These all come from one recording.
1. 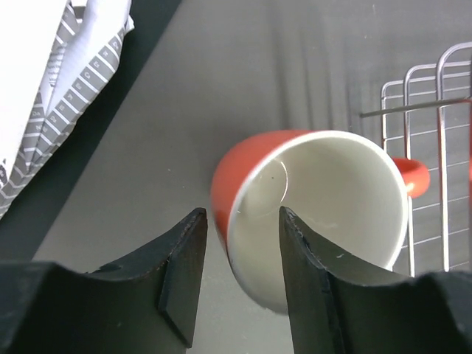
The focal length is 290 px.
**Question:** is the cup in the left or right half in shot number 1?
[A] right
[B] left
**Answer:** A

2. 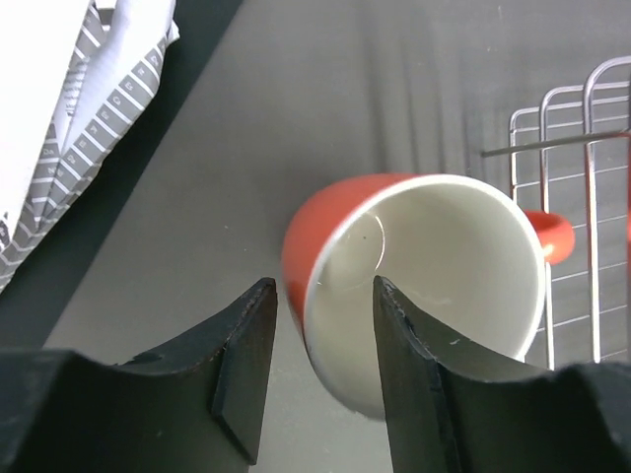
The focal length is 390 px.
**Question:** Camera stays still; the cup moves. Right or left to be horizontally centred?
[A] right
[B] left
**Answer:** B

